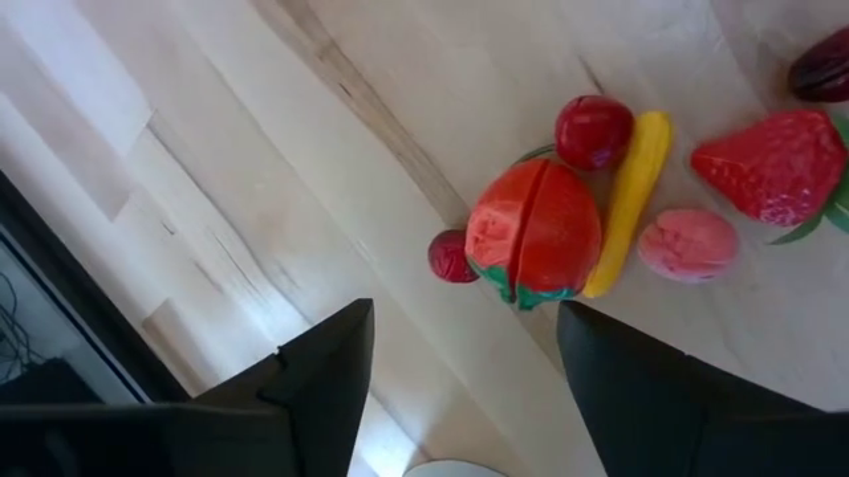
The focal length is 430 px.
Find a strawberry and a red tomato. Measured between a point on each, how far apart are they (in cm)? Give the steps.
Strawberry: pixel (768, 162), depth ≈ 11.2 cm
Red tomato: pixel (533, 232), depth ≈ 12.8 cm
Gap in the image plane ≈ 6.1 cm
Depth gap = 12.8 - 11.2 = 1.6 cm
Straight-line distance = sqrt(gap in the image plane^2 + depth gap^2) = sqrt(6.1^2 + 1.6^2) = 6.3 cm
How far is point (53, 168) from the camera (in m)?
0.256
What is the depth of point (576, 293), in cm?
13.7
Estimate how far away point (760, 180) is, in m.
0.114
